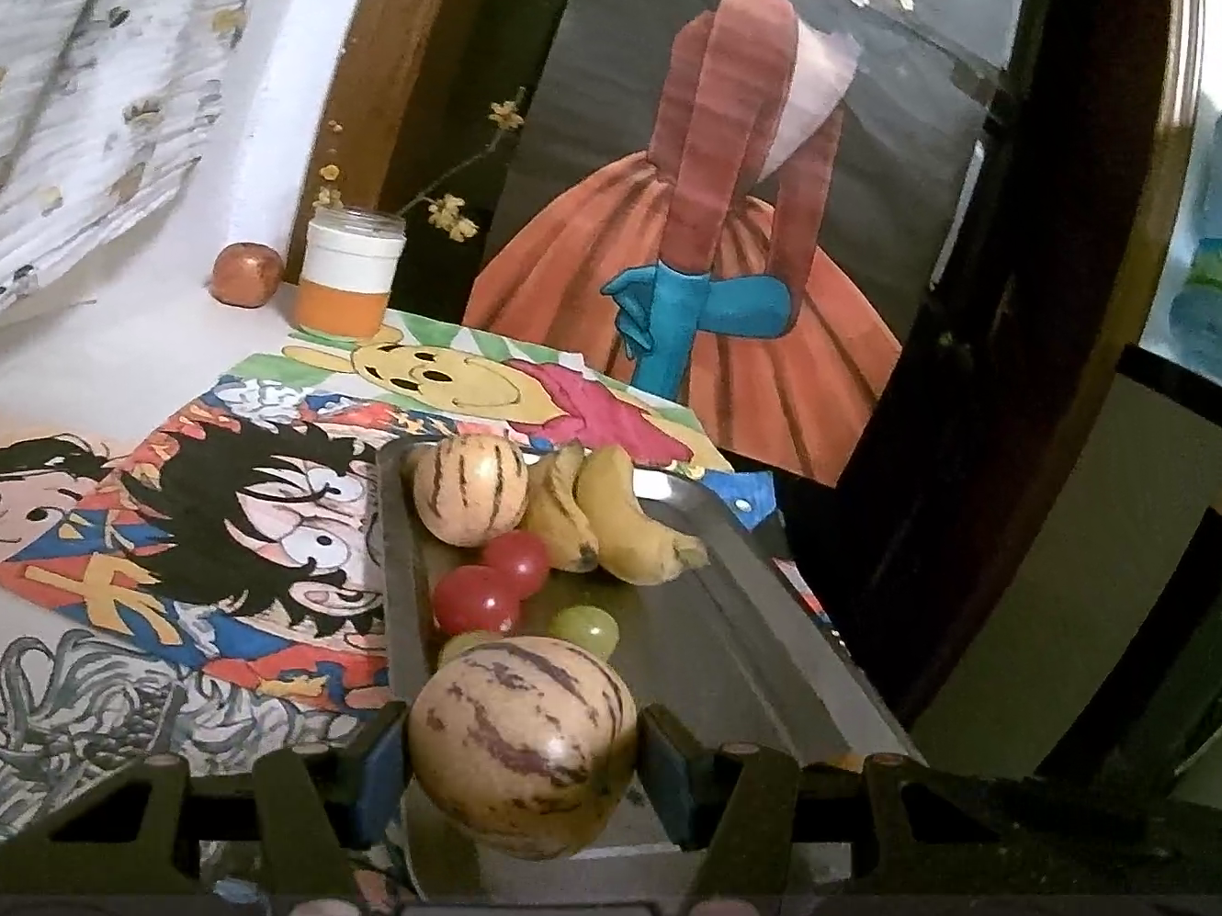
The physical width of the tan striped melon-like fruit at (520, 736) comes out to 0.048 metres.
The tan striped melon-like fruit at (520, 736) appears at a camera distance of 0.130 metres.
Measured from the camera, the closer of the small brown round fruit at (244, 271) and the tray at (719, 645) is the tray.
